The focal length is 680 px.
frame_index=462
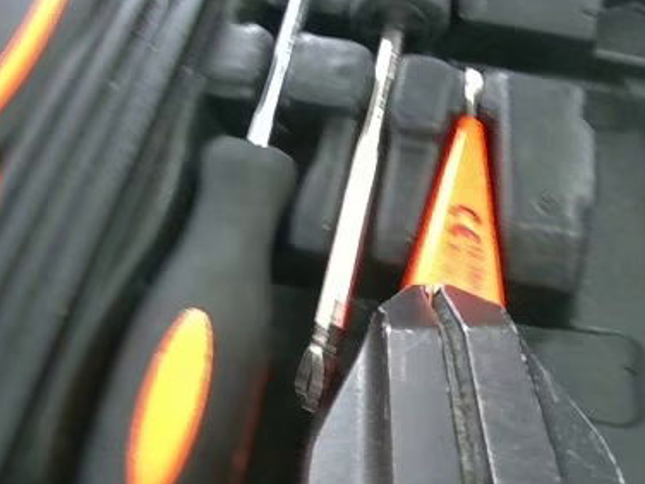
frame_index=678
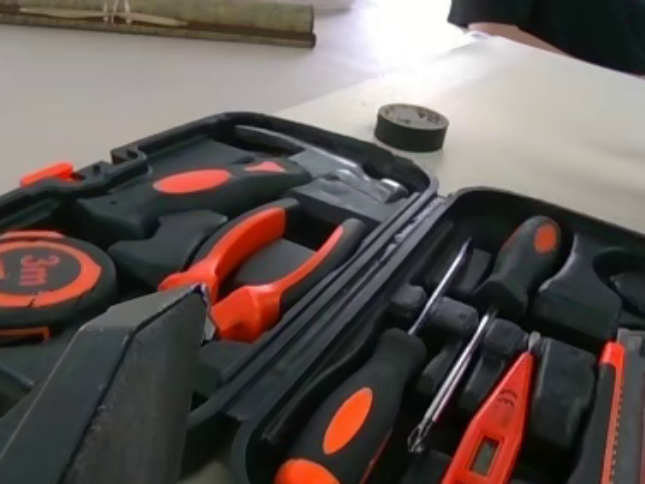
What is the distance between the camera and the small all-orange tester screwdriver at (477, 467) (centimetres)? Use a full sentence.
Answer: Measured from the camera, the small all-orange tester screwdriver at (477, 467) is 20.5 cm away.
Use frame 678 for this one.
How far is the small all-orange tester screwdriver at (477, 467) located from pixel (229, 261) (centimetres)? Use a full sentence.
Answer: The real-world distance between the small all-orange tester screwdriver at (477, 467) and pixel (229, 261) is approximately 13.0 cm.
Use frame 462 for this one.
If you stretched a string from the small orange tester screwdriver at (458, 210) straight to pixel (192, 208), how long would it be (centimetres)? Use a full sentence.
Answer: The direct distance between the small orange tester screwdriver at (458, 210) and pixel (192, 208) works out to 4.9 cm.
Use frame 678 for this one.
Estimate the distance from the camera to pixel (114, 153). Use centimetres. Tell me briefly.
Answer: The distance between the lens and pixel (114, 153) is 34.0 cm.
